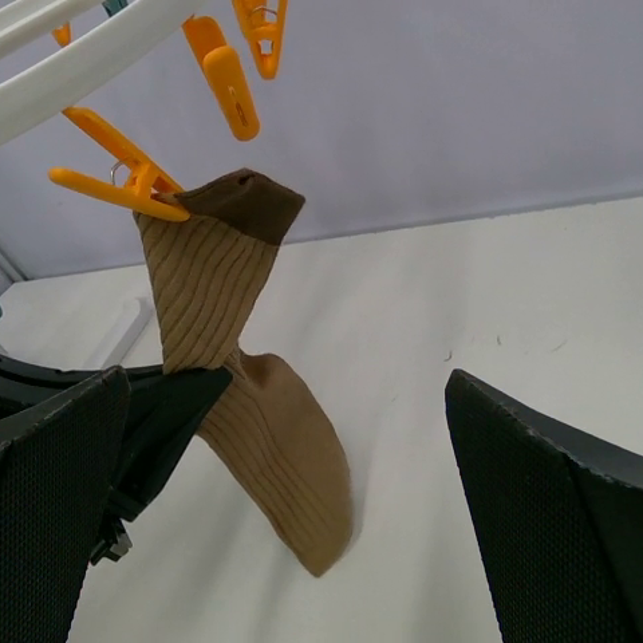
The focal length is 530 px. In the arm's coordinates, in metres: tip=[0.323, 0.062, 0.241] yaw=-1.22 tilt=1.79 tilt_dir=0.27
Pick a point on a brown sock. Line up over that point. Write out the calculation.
Brown sock: at (268, 427)
Going straight down, the gripper lands: below the picture
Error right in the picture ≈ -0.058 m
Error up in the picture ≈ 0.098 m
Picture right, in the arm's axes = (cos(yaw), sin(yaw)) = (cos(-1.22), sin(-1.22)) = (0.344, -0.939)
Picture up, in the arm's axes = (-sin(yaw), cos(yaw)) = (0.939, 0.344)
Move = error right × picture right + error up × picture up = -0.058 × (0.344, -0.939) + 0.098 × (0.939, 0.344) = (0.072, 0.088) m
Target = tip + move = (0.323, 0.062) + (0.072, 0.088) = (0.395, 0.150) m
Length of the move = √(0.072² + 0.088²) = 0.114 m
Lined up already (within 0.02 m)? 0.114 ≥ 0.02, so no
